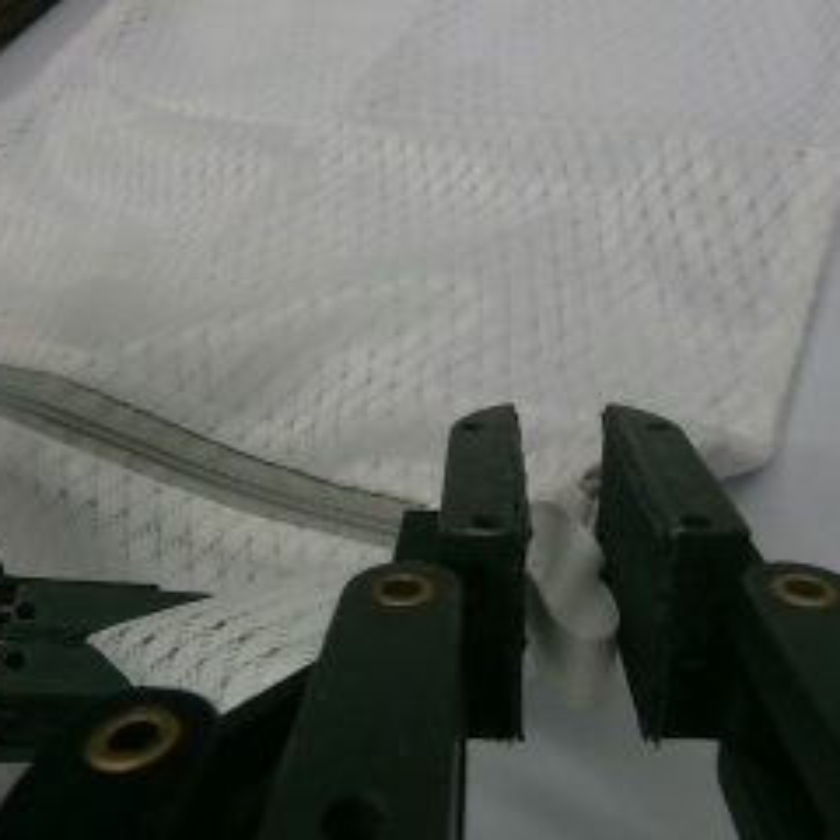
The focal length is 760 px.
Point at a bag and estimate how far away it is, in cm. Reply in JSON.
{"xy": [456, 225], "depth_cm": 20.0}
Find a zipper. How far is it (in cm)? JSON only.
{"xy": [106, 428], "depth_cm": 17.7}
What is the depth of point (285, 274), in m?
0.202
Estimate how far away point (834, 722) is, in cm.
5.3
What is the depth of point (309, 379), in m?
0.176
